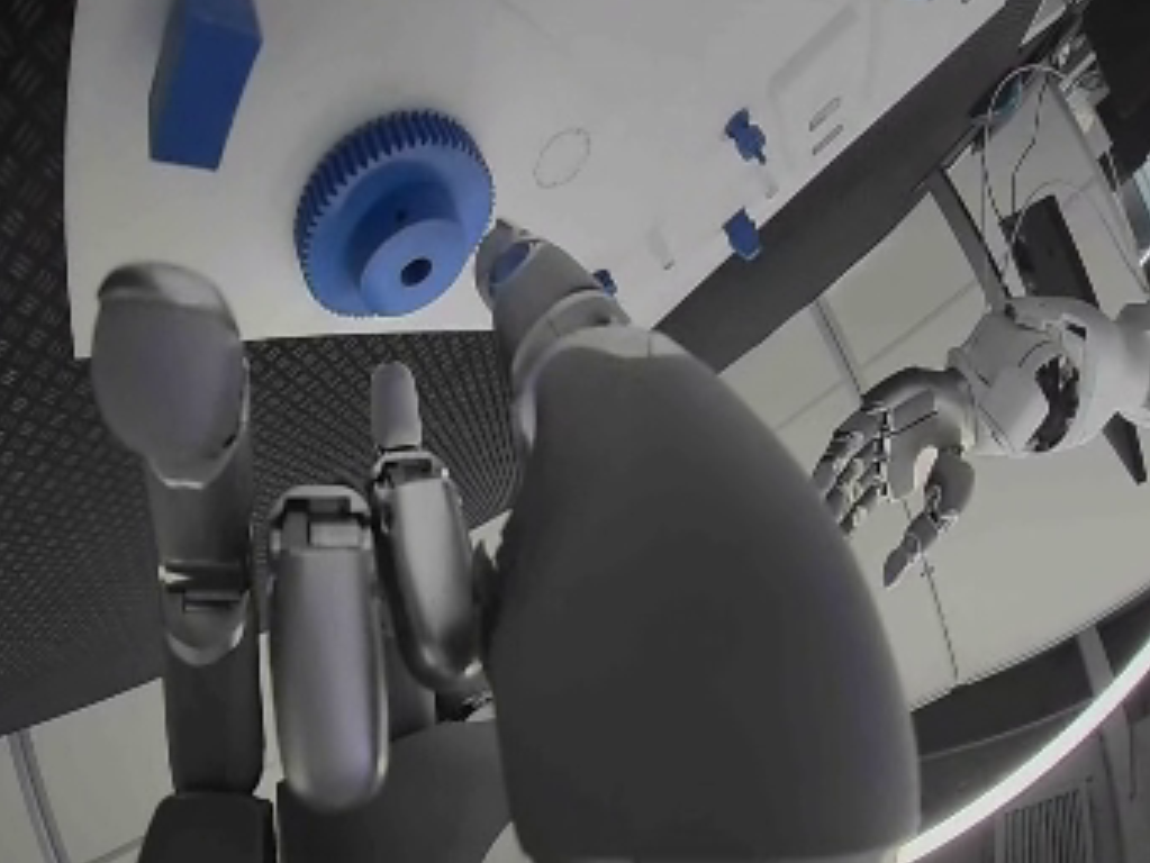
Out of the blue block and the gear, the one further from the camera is the gear.
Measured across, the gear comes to 5.9 centimeters.
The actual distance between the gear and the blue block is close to 6.4 centimeters.
